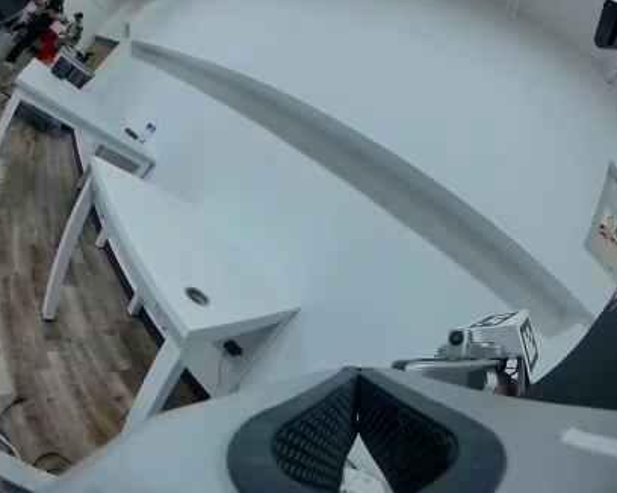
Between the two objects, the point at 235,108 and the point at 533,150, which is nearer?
the point at 533,150

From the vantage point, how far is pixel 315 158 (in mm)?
1054

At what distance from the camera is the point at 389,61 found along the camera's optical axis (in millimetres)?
872

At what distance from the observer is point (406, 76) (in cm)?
83.0

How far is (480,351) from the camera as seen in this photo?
17.1cm

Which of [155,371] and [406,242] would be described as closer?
[155,371]

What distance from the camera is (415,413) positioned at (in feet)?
0.200

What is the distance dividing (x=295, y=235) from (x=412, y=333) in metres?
0.636

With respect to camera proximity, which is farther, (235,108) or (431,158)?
(235,108)

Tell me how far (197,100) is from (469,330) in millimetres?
1906

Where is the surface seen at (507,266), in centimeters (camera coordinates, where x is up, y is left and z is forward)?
(-7.9, -80.6, 71.6)

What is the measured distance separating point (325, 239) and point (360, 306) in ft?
1.024

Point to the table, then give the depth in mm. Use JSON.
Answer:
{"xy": [161, 260], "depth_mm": 516}

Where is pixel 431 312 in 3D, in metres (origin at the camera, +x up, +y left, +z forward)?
(-0.259, -0.473, 0.782)

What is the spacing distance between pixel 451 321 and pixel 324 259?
1.891ft

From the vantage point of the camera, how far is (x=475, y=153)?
68.4cm

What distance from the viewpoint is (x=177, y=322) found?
1.321 ft

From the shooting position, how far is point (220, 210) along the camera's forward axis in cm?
115.2
